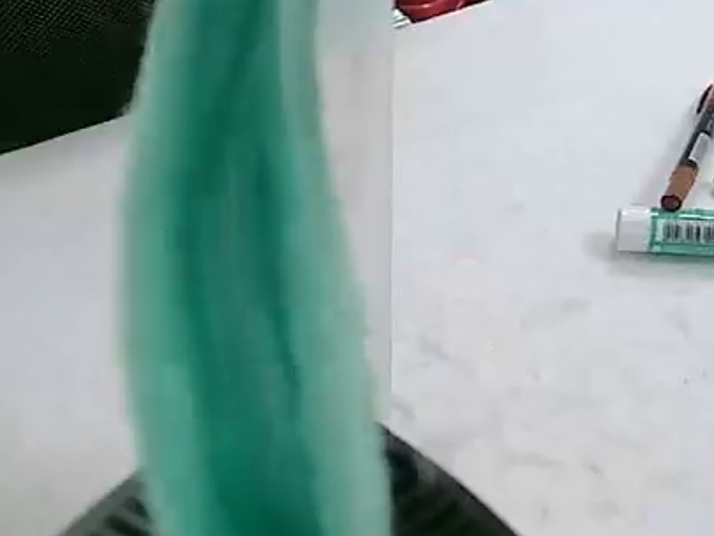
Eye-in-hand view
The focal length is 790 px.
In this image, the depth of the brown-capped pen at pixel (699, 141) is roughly 36.1cm.
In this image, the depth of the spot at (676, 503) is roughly 25.5cm.
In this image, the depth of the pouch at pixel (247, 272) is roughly 9.8cm.
